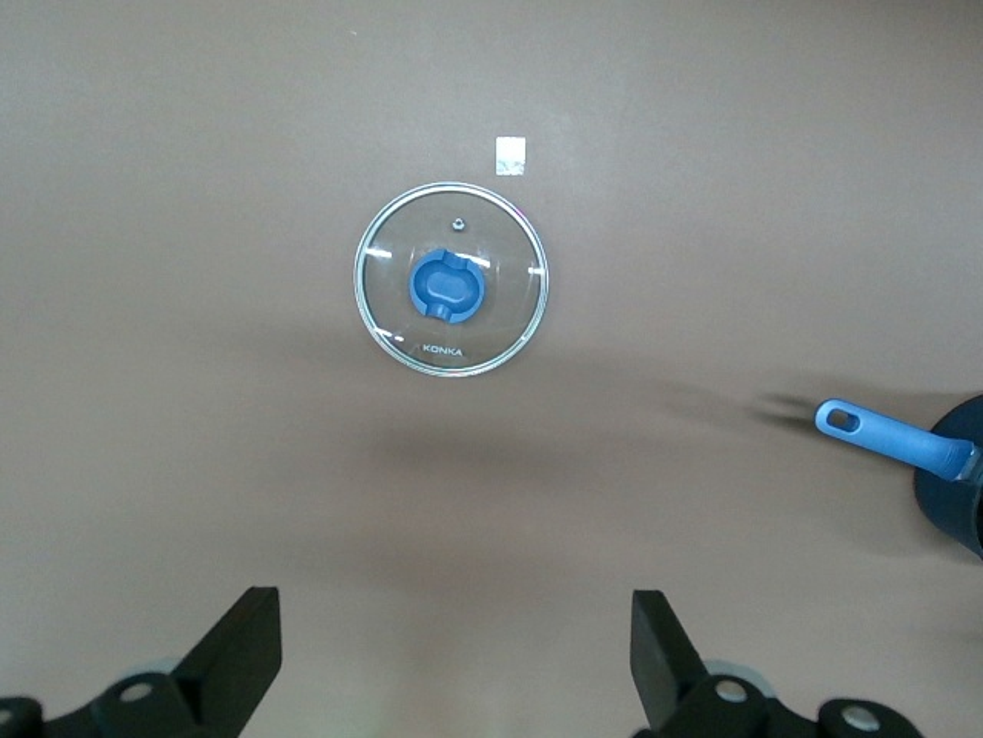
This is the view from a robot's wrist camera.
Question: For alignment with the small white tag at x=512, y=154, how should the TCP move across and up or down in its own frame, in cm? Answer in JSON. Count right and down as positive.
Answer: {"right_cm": 2.3, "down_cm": -21.9}

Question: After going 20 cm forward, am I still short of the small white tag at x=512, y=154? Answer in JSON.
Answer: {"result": true}

